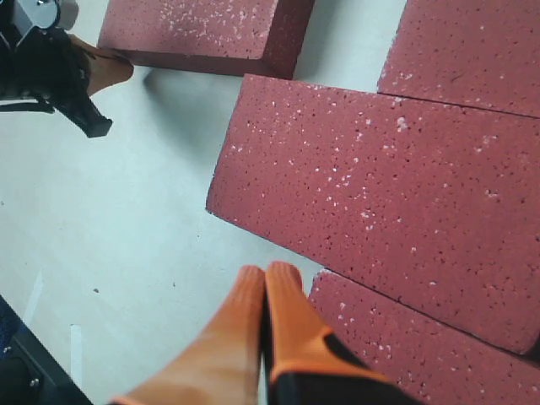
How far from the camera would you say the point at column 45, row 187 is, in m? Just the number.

0.569

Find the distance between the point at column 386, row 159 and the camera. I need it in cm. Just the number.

25.9

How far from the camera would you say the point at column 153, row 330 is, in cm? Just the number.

41.7

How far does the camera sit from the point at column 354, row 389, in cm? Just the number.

6.3

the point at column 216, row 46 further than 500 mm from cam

Nope

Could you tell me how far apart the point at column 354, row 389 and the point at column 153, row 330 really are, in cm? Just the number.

39.4

